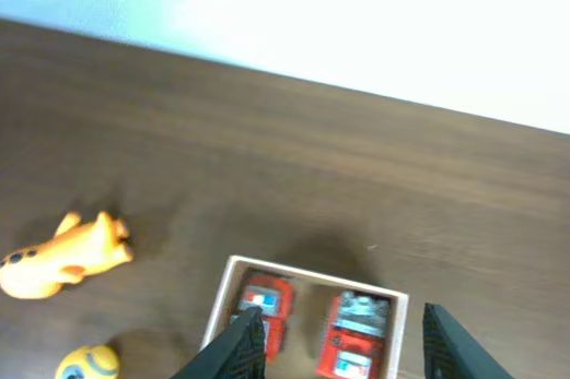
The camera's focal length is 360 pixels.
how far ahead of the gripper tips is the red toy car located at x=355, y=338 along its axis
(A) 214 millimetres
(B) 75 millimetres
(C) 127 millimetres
A
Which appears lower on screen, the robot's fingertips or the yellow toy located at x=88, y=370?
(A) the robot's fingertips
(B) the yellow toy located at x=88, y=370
B
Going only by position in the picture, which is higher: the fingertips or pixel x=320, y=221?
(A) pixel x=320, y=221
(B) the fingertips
A
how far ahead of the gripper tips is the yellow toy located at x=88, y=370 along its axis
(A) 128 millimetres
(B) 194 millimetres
B
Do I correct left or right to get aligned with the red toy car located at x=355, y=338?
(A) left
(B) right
B
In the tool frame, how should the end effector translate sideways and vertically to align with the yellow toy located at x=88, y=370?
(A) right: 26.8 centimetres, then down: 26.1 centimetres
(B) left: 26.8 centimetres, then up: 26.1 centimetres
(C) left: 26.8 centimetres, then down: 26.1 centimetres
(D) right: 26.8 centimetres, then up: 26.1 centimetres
C
